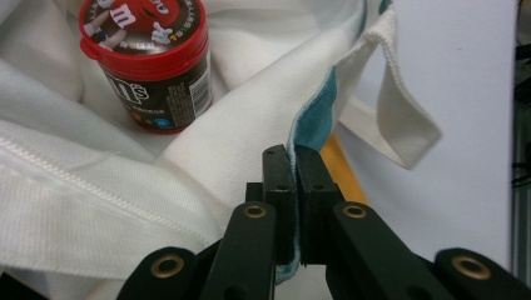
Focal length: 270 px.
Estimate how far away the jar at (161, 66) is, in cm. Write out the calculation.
Real size ≈ 5.6 cm
Endpoints: (100, 66), (208, 66)
Apparent size = 208 − 100 = 108 px
Distance = focal length × real size ÷ apparent size = 270 × 5.6 ÷ 108 = 14.0 cm
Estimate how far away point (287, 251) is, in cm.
7.7
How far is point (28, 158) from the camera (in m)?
0.082
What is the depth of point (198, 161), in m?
0.116
